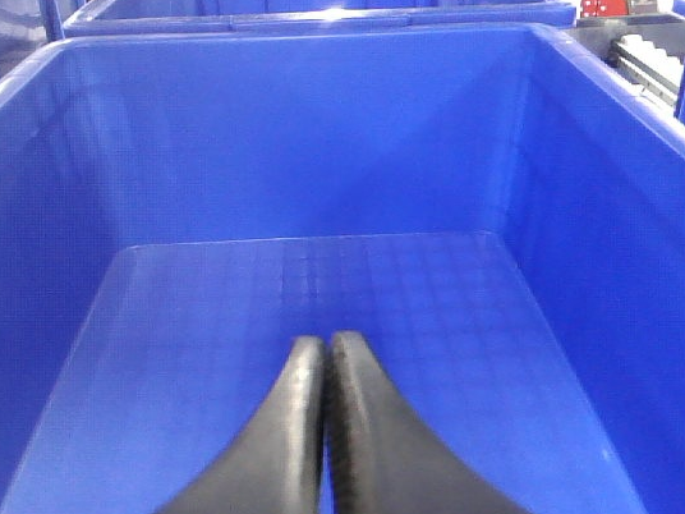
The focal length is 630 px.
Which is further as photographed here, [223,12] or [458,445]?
[223,12]

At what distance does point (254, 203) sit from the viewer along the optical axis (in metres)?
0.47

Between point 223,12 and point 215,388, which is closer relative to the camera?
point 215,388

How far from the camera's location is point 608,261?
0.32 metres

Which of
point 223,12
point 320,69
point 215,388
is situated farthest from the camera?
point 223,12

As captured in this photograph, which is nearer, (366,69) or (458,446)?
(458,446)

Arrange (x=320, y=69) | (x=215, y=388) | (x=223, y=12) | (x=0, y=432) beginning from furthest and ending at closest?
(x=223, y=12)
(x=320, y=69)
(x=215, y=388)
(x=0, y=432)

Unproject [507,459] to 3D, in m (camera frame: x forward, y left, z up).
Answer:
(0.328, -0.083, -0.102)

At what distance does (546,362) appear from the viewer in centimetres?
37.8

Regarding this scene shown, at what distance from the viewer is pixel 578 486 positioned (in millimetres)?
312

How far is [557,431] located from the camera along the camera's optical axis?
0.34 meters

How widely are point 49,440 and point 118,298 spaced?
0.389 ft

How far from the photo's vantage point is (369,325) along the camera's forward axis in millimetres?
412

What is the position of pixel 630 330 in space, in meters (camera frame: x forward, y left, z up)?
(0.304, -0.135, -0.034)

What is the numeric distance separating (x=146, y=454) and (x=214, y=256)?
17.4 centimetres

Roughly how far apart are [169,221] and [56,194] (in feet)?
0.35

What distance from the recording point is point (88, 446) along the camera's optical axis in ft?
1.10

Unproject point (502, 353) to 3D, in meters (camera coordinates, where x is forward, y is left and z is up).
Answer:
(0.387, -0.096, -0.058)

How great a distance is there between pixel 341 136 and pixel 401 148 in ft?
0.15

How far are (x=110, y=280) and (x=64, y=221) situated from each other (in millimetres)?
71

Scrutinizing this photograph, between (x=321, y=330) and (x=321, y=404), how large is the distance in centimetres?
31.3

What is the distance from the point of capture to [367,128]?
1.455 feet

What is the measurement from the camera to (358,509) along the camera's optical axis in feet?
0.25
